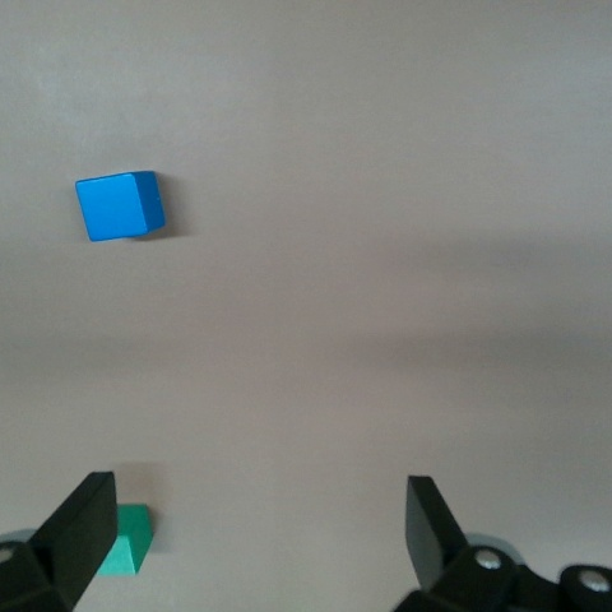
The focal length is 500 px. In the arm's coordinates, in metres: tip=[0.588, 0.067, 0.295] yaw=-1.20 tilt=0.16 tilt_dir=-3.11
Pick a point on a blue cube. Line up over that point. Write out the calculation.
Blue cube: pixel (121, 204)
Where the gripper would land: (301, 287)
Error right in the picture ≈ -0.138 m
Error up in the picture ≈ 0.078 m
Picture right, in the arm's axes = (cos(yaw), sin(yaw)) = (cos(-1.20), sin(-1.20)) = (0.362, -0.932)
Picture up, in the arm's axes = (-sin(yaw), cos(yaw)) = (0.932, 0.362)
Move = error right · picture right + error up · picture up = -0.138 · (0.362, -0.932) + 0.078 · (0.932, 0.362) = (0.023, 0.157) m
New position = tip + move = (0.588, 0.067) + (0.023, 0.157) = (0.611, 0.224) m
Length of the move = √(0.023² + 0.157²) = 0.159 m
Lined up already (within 0.02 m)? 0.159 ≥ 0.02, so no
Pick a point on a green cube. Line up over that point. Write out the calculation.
Green cube: pixel (124, 560)
Where the gripper would land: (301, 287)
Error right in the picture ≈ -0.180 m
Error up in the picture ≈ -0.275 m
Picture right, in the arm's axes = (cos(yaw), sin(yaw)) = (cos(-1.20), sin(-1.20)) = (0.362, -0.932)
Picture up, in the arm's axes = (-sin(yaw), cos(yaw)) = (0.932, 0.362)
Move = error right · picture right + error up · picture up = -0.180 · (0.362, -0.932) + (-0.275) · (0.932, 0.362) = (-0.321, 0.068) m
New position = tip + move = (0.588, 0.067) + (-0.321, 0.068) = (0.267, 0.135) m
Length of the move = √((-0.321)² + 0.068²) = 0.328 m
Lined up already (within 0.02 m)? 0.328 ≥ 0.02, so no
